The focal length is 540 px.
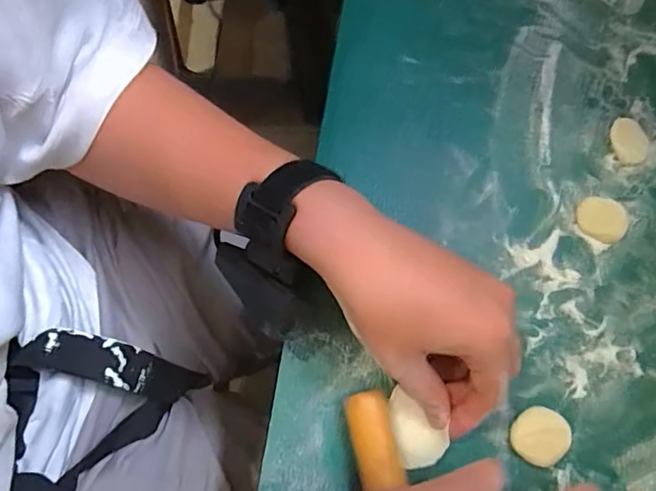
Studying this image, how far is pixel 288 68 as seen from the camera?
123.5cm

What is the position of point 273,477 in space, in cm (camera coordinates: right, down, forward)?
(-3.3, 14.3, 33.6)

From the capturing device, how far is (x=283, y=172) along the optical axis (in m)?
0.30

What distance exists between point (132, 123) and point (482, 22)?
29.0 centimetres

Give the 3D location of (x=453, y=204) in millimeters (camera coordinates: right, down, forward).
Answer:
(91, -30, 394)

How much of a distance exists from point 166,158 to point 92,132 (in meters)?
0.05

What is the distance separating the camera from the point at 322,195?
0.30 meters

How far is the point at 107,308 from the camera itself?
45.8 centimetres

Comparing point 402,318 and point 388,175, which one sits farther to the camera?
point 388,175

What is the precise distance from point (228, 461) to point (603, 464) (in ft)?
0.92

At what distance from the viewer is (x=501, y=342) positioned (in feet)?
0.94

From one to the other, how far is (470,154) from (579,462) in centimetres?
22.1

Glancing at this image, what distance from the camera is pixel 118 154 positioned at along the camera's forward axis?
0.35m

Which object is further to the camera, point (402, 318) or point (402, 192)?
point (402, 192)

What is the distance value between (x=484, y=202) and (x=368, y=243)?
0.14m

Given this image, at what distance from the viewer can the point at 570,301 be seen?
372mm

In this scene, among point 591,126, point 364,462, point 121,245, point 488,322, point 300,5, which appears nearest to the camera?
point 488,322

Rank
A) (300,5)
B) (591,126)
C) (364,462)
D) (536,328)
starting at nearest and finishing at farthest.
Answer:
(364,462) < (536,328) < (591,126) < (300,5)

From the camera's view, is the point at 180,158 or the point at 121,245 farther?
the point at 121,245

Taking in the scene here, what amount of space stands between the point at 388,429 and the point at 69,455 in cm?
23.9

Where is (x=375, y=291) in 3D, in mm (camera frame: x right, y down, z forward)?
(25, 24, 288)

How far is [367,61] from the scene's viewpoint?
1.381 feet

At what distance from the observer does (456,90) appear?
1.390ft
